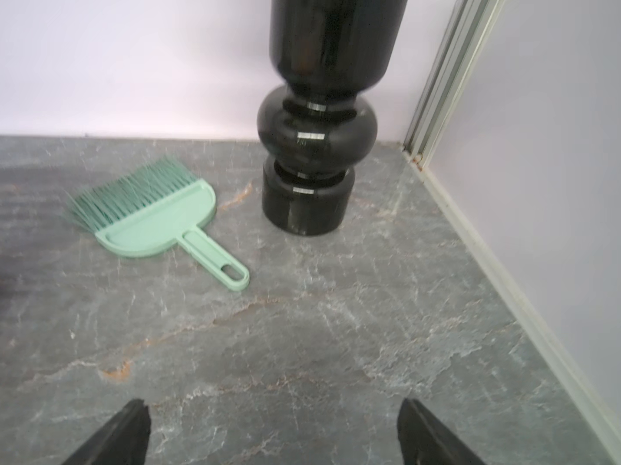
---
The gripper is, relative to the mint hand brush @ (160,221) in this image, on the right.
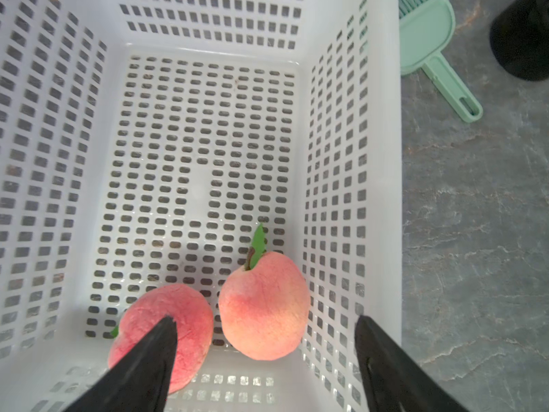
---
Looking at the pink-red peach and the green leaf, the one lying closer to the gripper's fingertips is the pink-red peach.
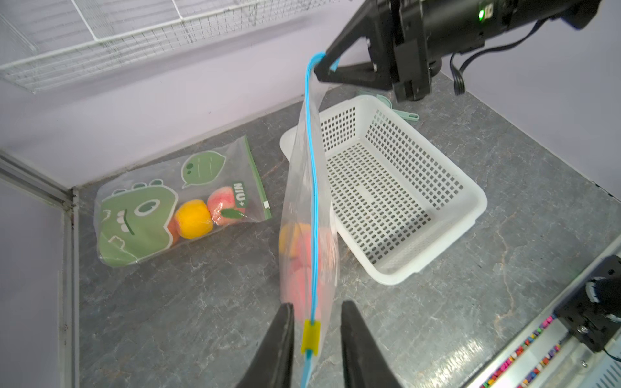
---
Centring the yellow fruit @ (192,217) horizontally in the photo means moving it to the right.
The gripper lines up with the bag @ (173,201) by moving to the left.
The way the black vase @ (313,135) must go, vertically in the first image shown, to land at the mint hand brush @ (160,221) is down.
